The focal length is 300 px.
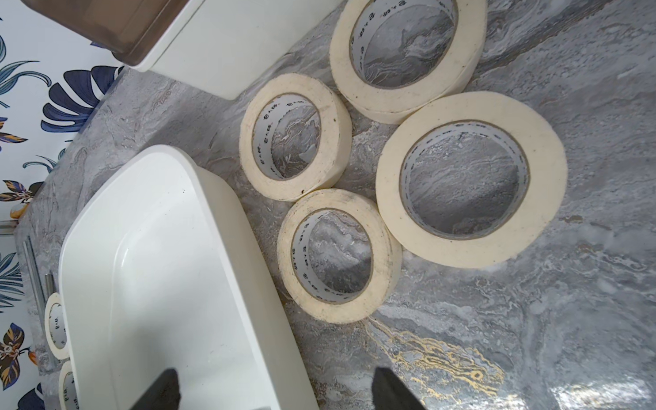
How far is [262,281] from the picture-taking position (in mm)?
296

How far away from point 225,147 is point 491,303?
31.5 centimetres

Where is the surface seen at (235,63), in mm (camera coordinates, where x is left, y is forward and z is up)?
(98, 304, 137)

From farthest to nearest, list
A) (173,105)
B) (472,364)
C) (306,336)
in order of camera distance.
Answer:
(173,105), (306,336), (472,364)

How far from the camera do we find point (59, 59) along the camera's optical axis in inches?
17.00

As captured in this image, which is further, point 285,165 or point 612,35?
point 285,165

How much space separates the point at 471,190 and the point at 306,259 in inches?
6.24

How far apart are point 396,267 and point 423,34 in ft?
0.626

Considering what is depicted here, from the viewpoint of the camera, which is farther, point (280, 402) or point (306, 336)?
point (306, 336)

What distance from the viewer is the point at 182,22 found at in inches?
8.98

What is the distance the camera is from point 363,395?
0.291 meters

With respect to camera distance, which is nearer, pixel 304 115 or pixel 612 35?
pixel 612 35

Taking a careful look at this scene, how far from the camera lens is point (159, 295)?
400 mm

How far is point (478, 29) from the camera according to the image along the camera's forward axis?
233 mm

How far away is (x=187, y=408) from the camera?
36.9 centimetres

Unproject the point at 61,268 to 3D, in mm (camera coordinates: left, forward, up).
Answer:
(413, 395, -91)

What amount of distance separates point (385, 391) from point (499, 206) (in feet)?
0.690

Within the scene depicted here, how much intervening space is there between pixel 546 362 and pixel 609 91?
0.590 ft

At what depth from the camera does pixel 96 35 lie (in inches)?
8.42

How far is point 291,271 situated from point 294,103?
0.534 feet

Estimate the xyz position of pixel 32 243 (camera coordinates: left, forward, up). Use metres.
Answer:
(0.679, 0.577, -0.082)

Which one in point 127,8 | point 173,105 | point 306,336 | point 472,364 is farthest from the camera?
point 173,105

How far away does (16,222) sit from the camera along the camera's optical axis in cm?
67.4
